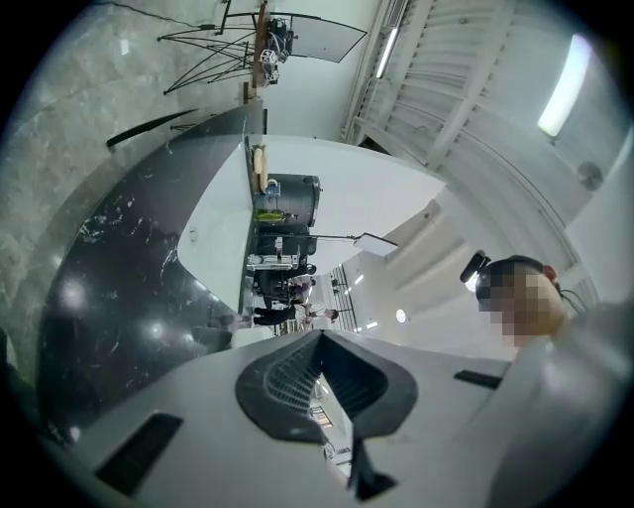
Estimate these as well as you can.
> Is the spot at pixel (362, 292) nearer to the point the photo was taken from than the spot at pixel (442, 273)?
Nope
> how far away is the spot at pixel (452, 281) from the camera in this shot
~417 centimeters
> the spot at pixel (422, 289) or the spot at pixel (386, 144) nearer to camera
The spot at pixel (386, 144)
